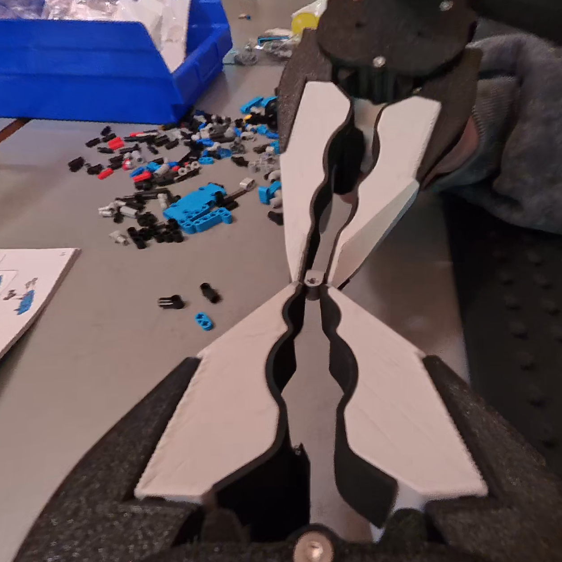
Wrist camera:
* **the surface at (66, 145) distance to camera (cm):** 46
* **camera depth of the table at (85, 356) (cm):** 25
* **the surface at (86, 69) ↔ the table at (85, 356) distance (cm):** 35
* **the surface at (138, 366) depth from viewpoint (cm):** 24
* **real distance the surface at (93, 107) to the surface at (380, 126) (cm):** 44
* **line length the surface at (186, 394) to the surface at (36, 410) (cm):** 19
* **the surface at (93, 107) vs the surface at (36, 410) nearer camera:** surface at (36, 410)
